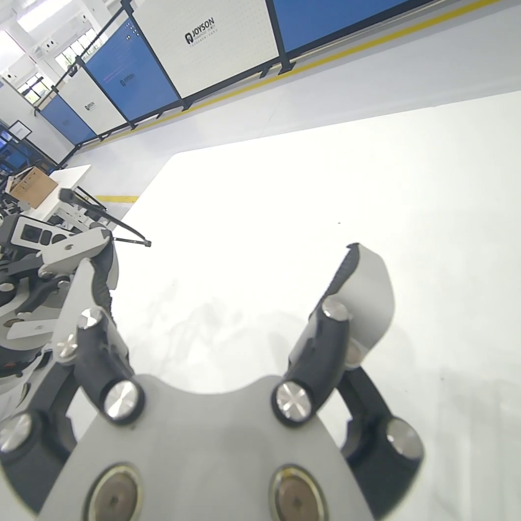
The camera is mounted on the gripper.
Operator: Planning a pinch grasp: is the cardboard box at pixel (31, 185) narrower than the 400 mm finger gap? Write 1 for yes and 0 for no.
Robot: 1
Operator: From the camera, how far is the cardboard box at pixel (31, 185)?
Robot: Looks like 1.370 m.
